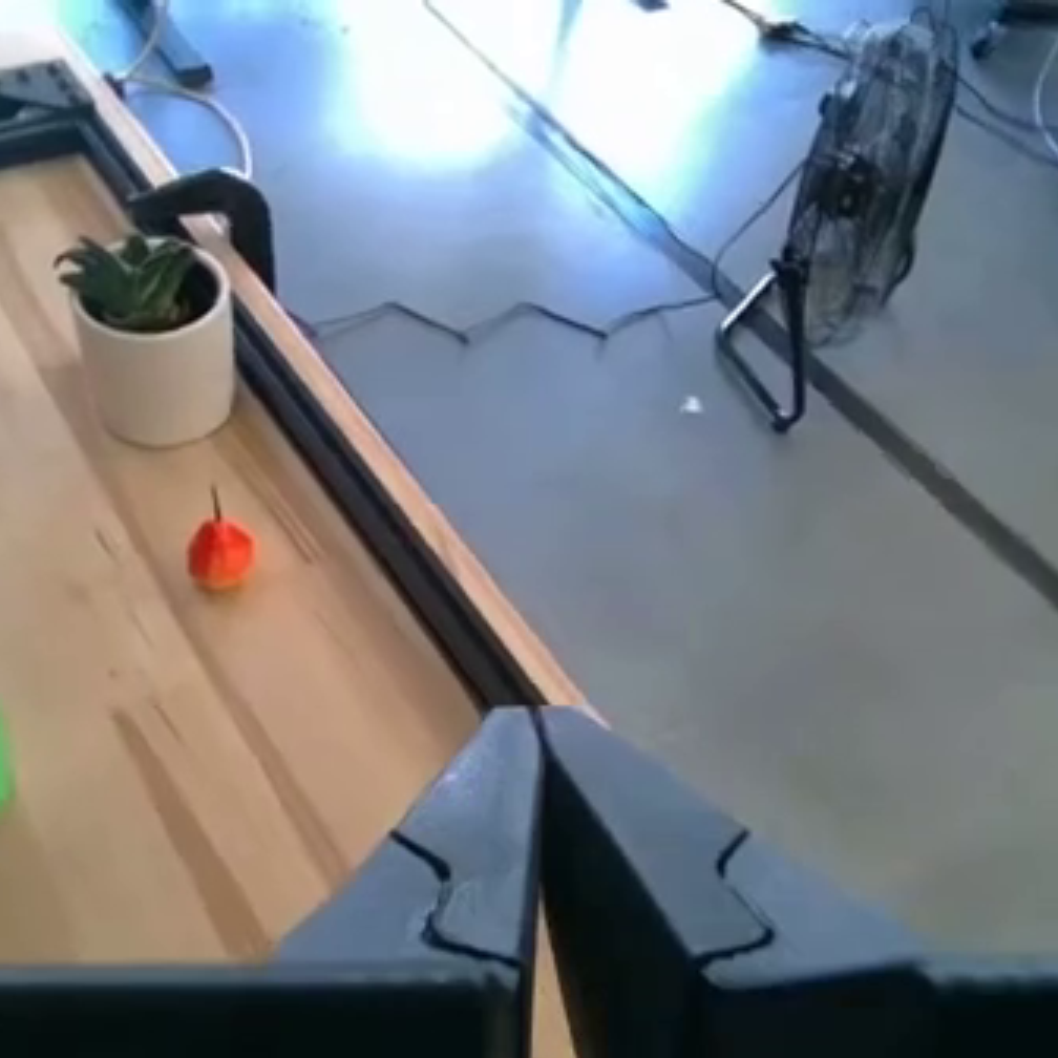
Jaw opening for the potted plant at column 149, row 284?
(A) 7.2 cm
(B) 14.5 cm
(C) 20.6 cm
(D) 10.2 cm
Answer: A
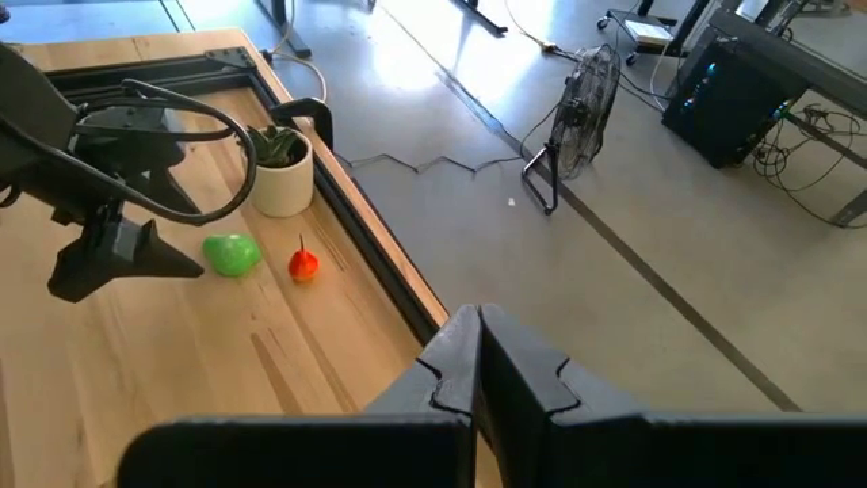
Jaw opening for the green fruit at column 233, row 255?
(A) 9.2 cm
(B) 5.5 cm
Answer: B
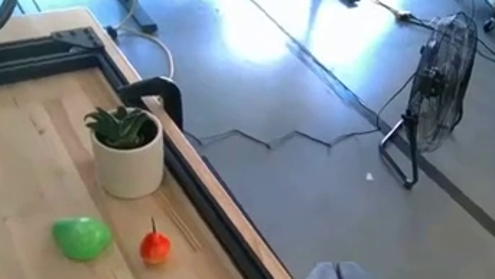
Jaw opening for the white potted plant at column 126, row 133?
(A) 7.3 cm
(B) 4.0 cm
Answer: A
